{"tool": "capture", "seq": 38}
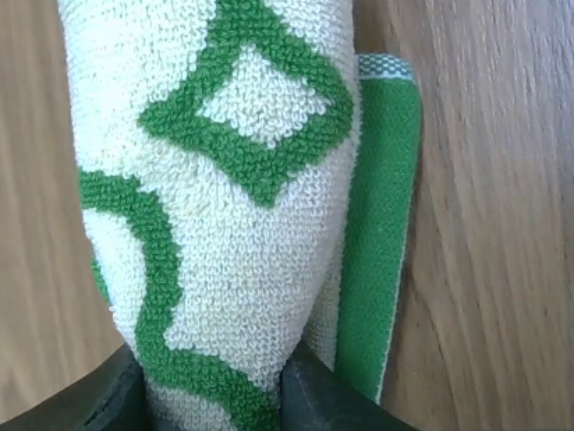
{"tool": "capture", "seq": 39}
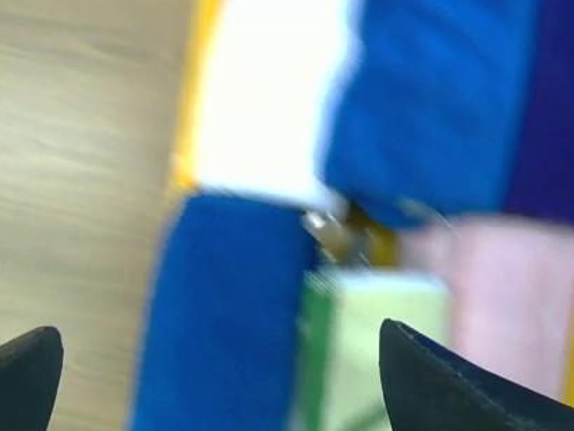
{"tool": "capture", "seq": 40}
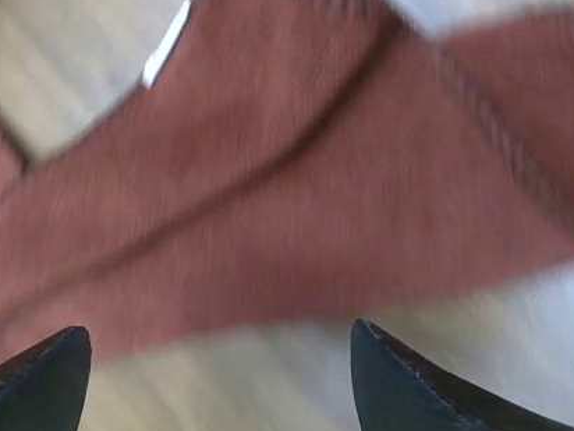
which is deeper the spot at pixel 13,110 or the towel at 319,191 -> The spot at pixel 13,110.
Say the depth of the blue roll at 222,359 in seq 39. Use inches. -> 10 inches.
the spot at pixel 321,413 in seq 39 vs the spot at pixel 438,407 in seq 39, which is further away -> The spot at pixel 321,413 in seq 39.
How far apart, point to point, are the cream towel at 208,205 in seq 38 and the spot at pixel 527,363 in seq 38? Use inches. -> 3 inches.
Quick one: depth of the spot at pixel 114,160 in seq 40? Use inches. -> 7 inches.
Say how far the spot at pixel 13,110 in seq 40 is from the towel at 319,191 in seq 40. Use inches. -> 5 inches.
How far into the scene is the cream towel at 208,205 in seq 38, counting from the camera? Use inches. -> 4 inches.
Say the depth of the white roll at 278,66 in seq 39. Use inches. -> 10 inches.
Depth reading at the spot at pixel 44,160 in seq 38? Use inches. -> 7 inches.
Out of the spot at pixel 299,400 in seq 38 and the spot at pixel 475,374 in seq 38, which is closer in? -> The spot at pixel 299,400 in seq 38.
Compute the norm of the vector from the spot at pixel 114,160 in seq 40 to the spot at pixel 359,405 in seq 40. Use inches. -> 4 inches.
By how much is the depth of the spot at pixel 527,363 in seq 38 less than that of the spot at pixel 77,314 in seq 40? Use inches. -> 3 inches.
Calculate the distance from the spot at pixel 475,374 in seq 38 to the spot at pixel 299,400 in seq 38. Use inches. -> 2 inches.
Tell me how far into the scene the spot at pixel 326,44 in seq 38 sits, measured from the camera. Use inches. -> 4 inches.
